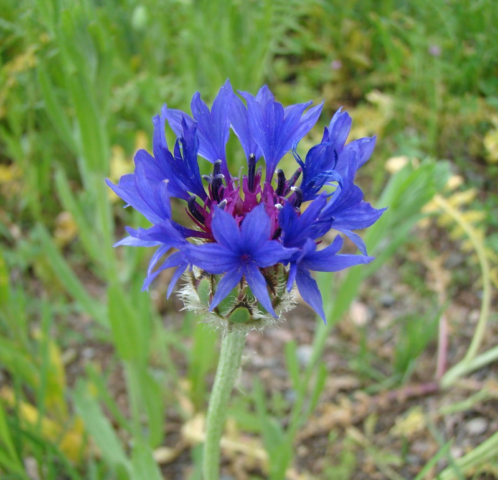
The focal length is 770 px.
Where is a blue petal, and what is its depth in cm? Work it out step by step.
Pixel: (213, 126)
Endpoints: (225, 83), (225, 176)
Apparent size = 176 - 83 = 93 px
Physical size: about 1.3 cm
Depth = focal length * physical size / apparent size = 770 * 1.3 / 93 = 10.8 cm
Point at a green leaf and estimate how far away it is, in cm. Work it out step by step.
Pixel: (70, 278)
Endpoints: (35, 229), (104, 326)
Apparent size = sqrt((104 - 35)^2 + (326 - 229)^2) = 119 px
Physical size: about 2.6 cm
Depth = focal length * physical size / apparent size = 770 * 2.6 / 119 = 16.8 cm
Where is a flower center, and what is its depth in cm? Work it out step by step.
Pixel: (245, 196)
Endpoints: (187, 203), (300, 189)
Apparent size = sqrt((300 - 187)^2 + (203 - 189)^2) = 114 px
Physical size: about 1.6 cm
Depth = focal length * physical size / apparent size = 770 * 1.6 / 114 = 10.8 cm
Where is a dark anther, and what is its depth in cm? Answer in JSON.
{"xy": [251, 171], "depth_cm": 11.1}
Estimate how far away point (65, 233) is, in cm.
21.9
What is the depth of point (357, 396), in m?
0.172
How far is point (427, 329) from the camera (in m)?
0.156
